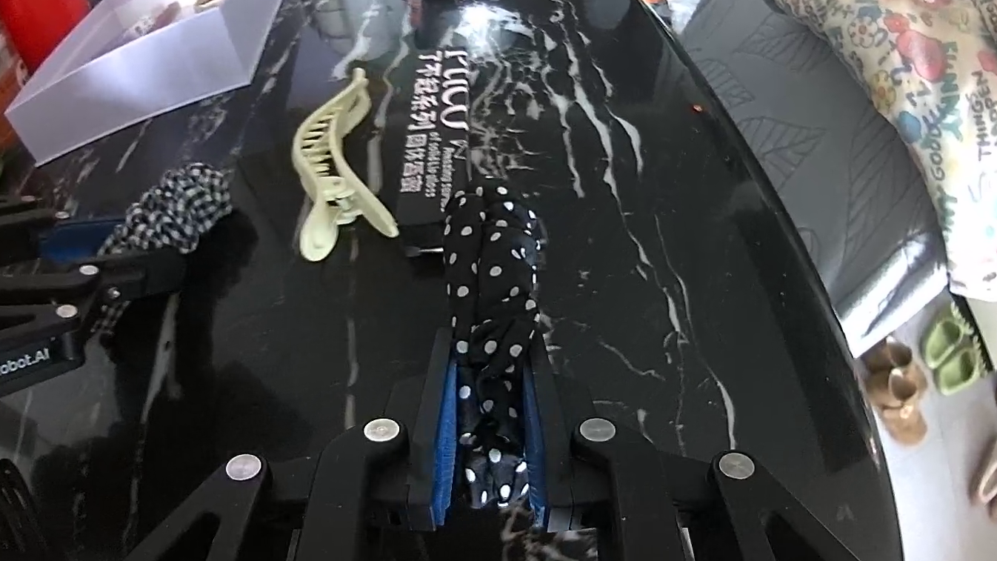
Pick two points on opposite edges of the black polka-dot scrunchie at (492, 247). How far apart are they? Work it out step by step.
Actual size ≈ 1.9 cm
Edges: (452, 342), (531, 344)
Apparent size = √((531 - 452)² + (344 - 342)²) = 79 px
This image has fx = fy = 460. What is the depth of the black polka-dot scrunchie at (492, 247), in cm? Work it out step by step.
Depth = focal length × actual size / apparent size = 460 × 1.9 / 79 = 11.1 cm
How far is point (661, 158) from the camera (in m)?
0.196
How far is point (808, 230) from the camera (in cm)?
29.1
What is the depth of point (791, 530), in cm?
4.4
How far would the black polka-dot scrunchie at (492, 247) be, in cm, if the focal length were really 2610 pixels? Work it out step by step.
Depth = focal length × actual size / apparent size = 2610 × 1.9 / 79 = 62.8 cm
